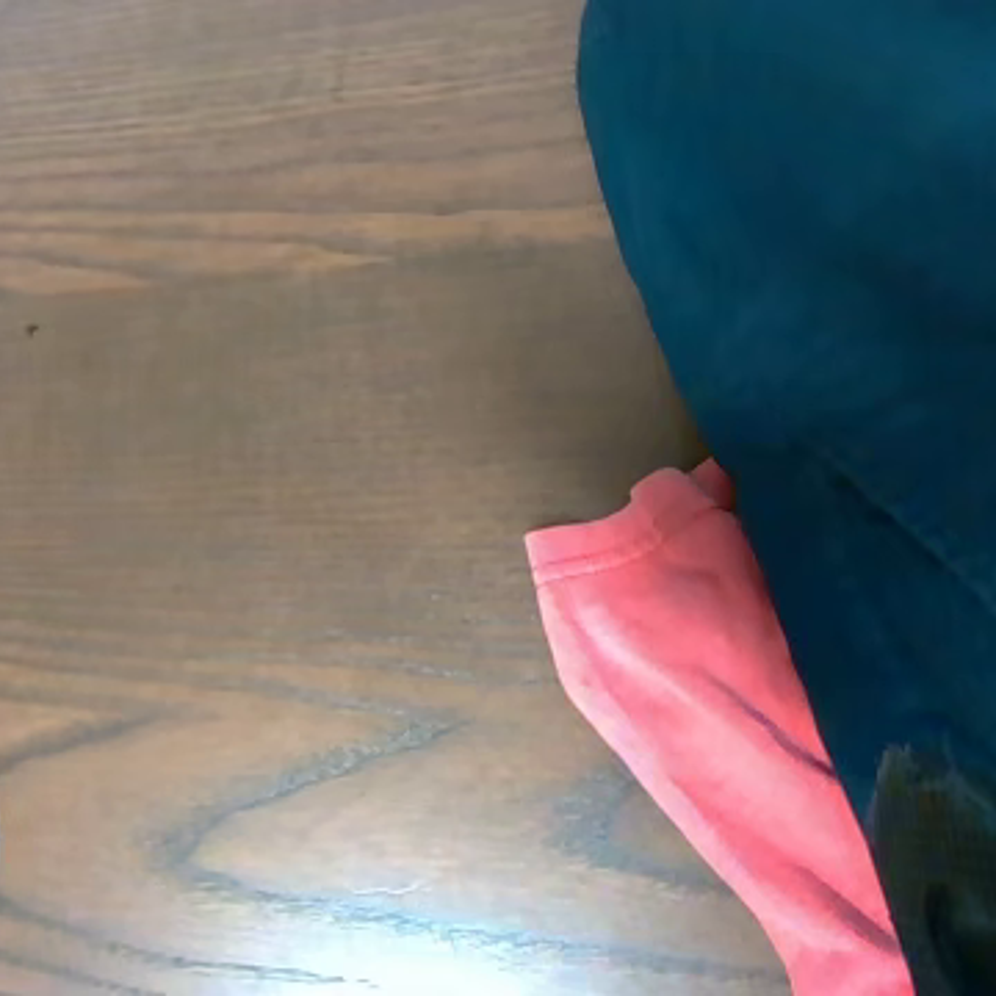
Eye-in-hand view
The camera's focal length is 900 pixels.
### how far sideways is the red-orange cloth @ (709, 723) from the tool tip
8.6 cm right.

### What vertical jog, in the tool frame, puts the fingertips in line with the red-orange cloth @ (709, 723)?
10.5 cm down.

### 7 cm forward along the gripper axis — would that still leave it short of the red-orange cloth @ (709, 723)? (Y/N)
Y.

